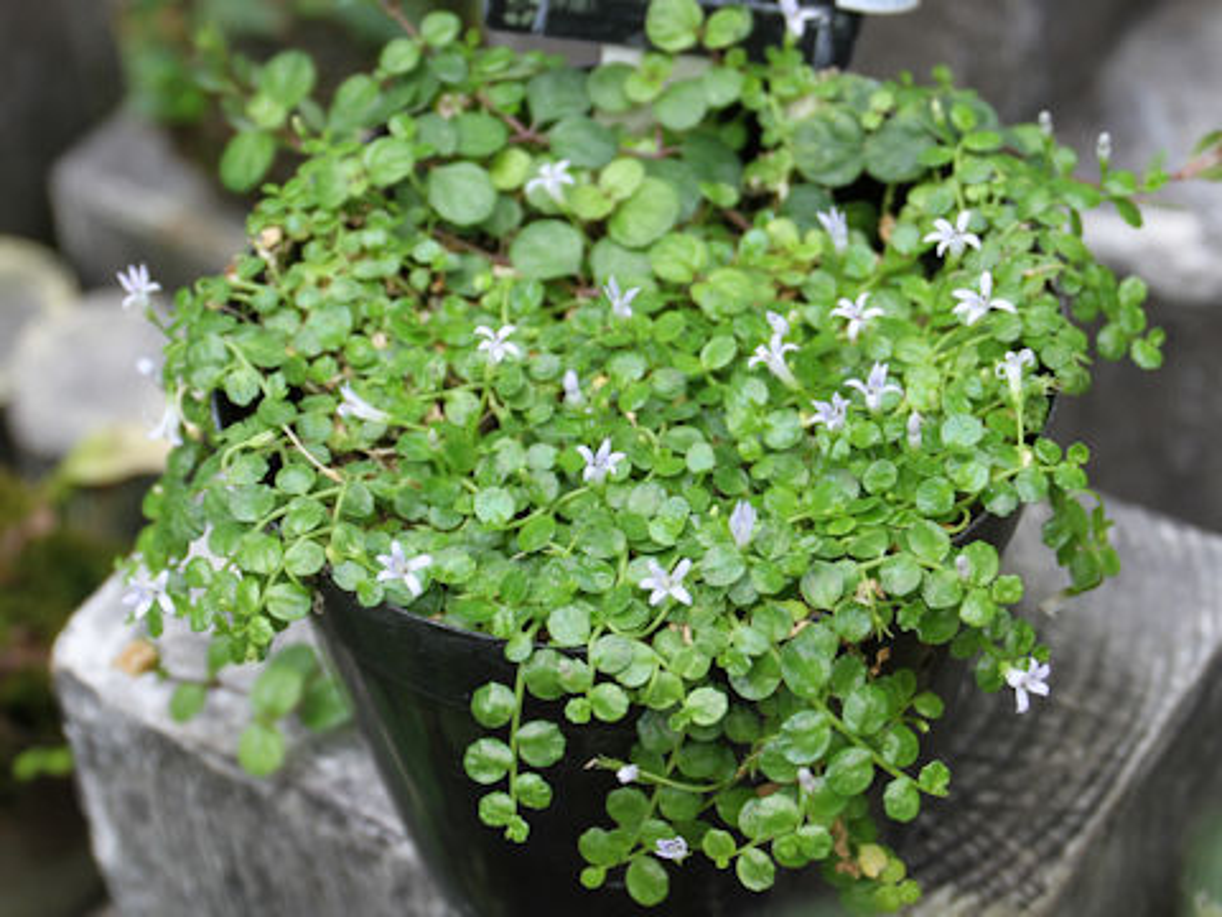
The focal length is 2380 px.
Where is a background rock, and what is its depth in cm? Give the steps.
Pixel: (141, 207)
Endpoints: (54, 169), (240, 250)
Span in pixels = √((240 − 54)² + (250 − 169)²) = 203 px
Real span ≈ 6.5 cm
Depth = focal length × real span / span in pixels = 2380 × 6.5 / 203 = 76.2 cm
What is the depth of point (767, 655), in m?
0.425
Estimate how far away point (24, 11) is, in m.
0.797
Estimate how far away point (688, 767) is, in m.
0.431
